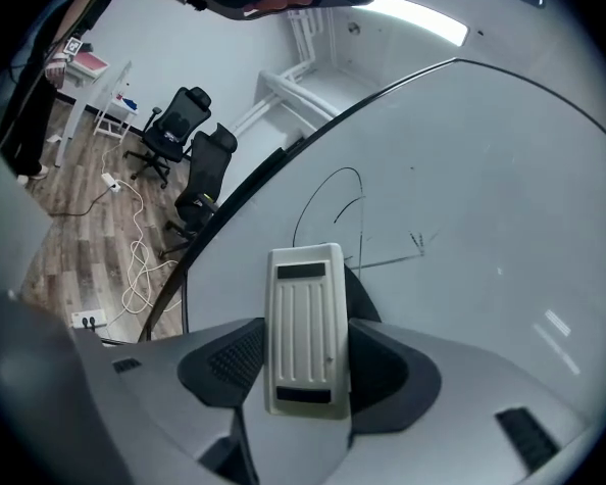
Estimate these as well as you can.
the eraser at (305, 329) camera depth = 3.3 inches
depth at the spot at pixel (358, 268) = 4.6 inches
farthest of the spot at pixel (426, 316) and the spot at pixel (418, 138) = The spot at pixel (418, 138)
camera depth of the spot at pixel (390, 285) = 4.0 inches
